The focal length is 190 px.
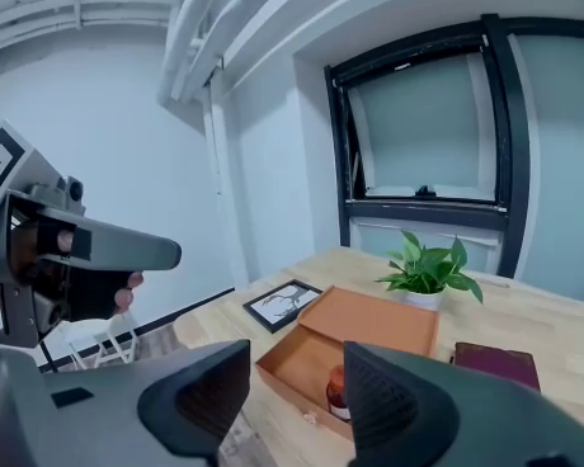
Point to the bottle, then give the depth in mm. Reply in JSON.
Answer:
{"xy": [337, 392], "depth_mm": 183}

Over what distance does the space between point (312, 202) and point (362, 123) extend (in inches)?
24.63

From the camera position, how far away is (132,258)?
108 millimetres

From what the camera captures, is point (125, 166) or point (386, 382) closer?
point (386, 382)

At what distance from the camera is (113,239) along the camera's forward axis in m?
0.098

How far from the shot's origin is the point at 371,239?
117.4 centimetres

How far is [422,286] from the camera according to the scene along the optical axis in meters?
0.336

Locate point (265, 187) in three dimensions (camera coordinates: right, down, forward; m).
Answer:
(-0.182, -0.327, 1.328)

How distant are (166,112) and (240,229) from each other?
1277 mm

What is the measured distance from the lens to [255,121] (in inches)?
49.26

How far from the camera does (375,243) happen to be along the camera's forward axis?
45.53 inches

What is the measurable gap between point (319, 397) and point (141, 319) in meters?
1.868

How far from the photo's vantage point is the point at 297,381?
0.916 feet

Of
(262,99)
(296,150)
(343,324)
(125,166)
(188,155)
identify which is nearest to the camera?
(343,324)

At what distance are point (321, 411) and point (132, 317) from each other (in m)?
1.911

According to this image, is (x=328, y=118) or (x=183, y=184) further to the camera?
(x=183, y=184)

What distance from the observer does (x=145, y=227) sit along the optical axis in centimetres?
140.2

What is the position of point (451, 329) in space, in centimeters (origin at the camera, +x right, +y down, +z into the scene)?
(35.3, 20.5, 31.9)
